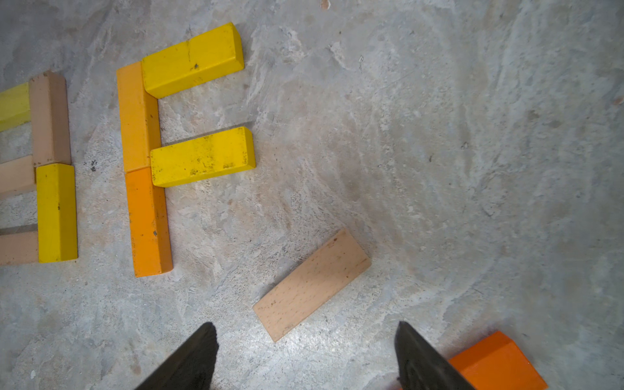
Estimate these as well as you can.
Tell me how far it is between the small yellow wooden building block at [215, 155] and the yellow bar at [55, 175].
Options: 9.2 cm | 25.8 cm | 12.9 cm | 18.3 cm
18.3 cm

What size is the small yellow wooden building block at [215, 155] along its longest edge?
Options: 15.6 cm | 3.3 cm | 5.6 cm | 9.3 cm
9.3 cm

